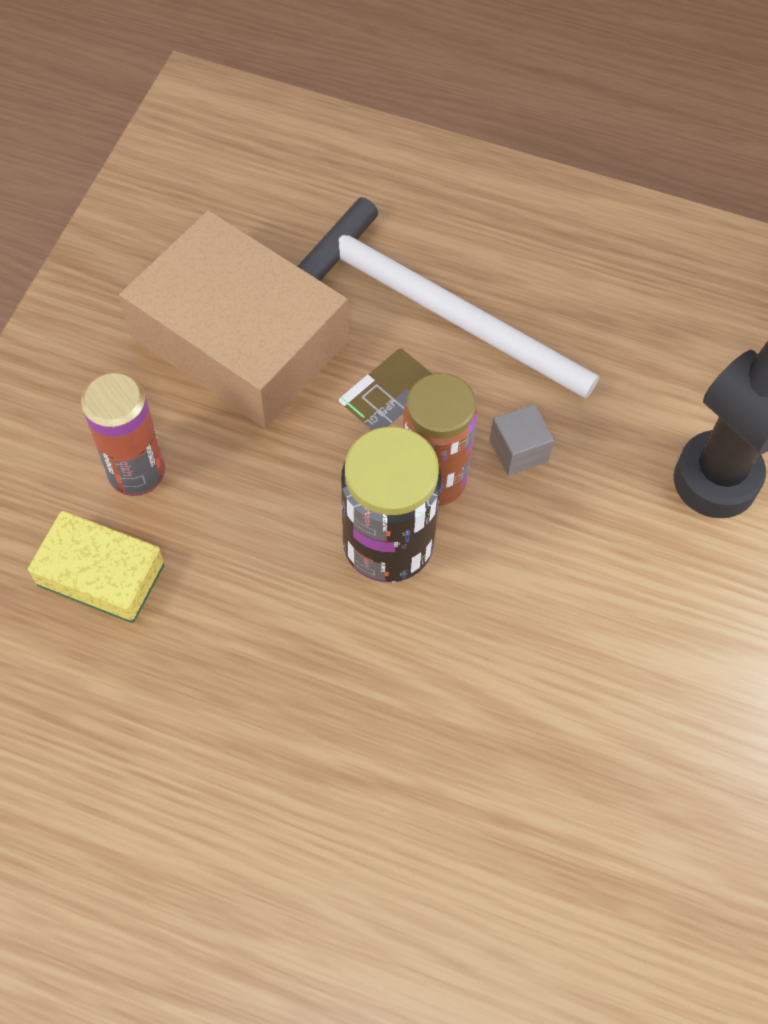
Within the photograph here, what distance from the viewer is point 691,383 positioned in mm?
1251

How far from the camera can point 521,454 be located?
1.170 metres

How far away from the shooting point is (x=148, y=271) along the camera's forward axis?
1.214 meters

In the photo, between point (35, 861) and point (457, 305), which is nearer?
point (35, 861)

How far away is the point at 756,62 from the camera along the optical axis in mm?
2364

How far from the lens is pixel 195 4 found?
2406 millimetres

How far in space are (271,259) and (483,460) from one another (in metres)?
0.276

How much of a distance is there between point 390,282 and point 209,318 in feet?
0.639

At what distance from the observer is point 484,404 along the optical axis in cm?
123.6

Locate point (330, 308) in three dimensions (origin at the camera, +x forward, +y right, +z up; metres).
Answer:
(1.198, -0.050, 0.189)

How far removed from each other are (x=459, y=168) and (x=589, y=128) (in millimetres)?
1012

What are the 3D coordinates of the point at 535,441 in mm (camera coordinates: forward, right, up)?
(1170, 137, 64)

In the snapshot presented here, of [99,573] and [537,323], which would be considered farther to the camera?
[537,323]

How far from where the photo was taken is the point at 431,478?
1033mm

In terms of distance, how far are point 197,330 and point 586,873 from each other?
58.4 cm

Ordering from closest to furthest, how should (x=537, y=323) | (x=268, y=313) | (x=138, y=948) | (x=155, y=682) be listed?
(x=138, y=948), (x=155, y=682), (x=268, y=313), (x=537, y=323)

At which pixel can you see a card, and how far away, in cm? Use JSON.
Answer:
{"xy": [384, 390], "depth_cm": 124.0}

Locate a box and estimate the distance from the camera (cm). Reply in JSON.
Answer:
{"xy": [236, 317], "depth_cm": 119.2}

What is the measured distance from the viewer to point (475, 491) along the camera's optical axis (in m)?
1.193
